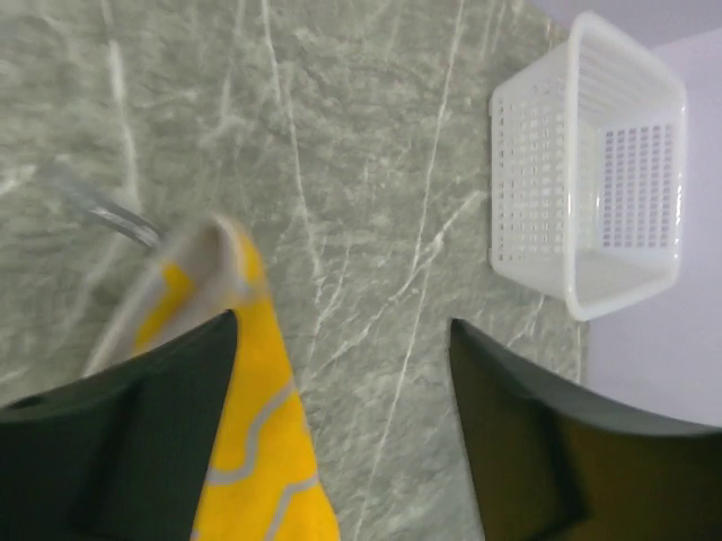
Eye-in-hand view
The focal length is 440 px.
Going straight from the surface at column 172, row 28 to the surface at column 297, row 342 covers 21 cm.
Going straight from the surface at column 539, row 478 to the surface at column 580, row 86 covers 53 cm.
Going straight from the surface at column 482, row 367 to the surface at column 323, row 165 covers 25 cm.
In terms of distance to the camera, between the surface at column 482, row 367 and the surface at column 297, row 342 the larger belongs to the surface at column 297, row 342.
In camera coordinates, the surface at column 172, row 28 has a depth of 25 cm.
